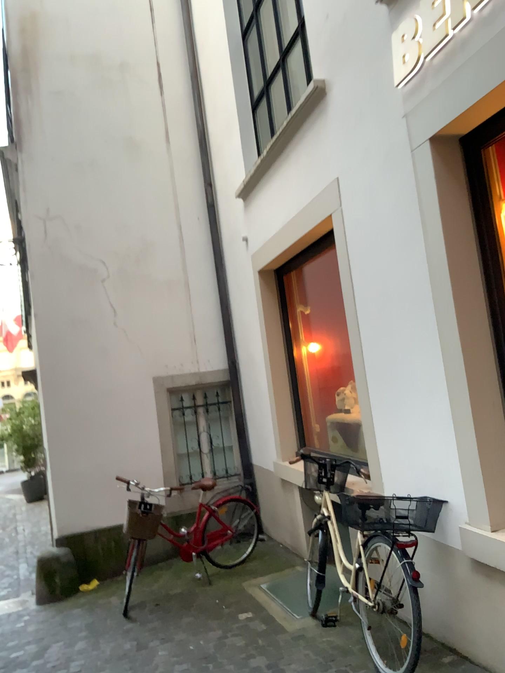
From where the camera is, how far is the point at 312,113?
409cm

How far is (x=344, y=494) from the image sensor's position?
133 inches

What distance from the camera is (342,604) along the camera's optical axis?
3.80 meters

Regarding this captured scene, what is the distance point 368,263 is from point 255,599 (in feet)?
9.20

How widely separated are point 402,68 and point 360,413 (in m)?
2.09

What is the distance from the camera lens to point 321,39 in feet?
12.4

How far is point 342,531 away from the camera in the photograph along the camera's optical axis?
350 centimetres

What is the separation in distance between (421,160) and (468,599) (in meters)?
2.25

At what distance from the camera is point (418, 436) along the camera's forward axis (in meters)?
3.15

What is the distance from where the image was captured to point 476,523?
9.06 feet

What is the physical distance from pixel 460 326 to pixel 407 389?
59 centimetres

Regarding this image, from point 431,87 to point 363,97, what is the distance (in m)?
0.71

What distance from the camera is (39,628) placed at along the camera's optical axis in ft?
15.1

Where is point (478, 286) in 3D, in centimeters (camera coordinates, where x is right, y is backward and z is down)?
(113, -278, -21)

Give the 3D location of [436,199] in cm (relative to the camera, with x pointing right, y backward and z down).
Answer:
(93, -280, -65)

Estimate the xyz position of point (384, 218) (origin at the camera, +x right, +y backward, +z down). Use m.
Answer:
(0.78, -3.28, -0.65)

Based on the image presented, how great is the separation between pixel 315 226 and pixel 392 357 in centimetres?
132

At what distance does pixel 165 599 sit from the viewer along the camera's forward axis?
4848 millimetres
